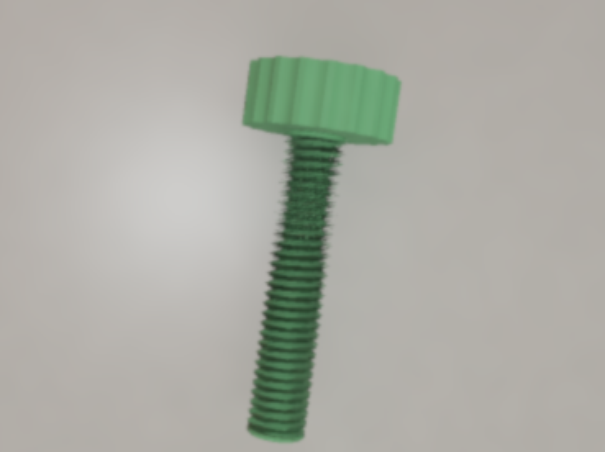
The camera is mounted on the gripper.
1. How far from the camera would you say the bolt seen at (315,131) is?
roughly 0.240 metres
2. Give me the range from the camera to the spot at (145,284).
roughly 0.265 metres
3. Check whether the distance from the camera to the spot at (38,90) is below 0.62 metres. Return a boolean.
true
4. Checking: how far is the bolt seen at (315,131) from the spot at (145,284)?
roughly 0.080 metres
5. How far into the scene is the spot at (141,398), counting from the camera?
roughly 0.267 metres
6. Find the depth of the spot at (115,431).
roughly 0.266 metres
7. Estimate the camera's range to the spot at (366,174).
roughly 0.278 metres
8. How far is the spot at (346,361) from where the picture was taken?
roughly 0.280 metres
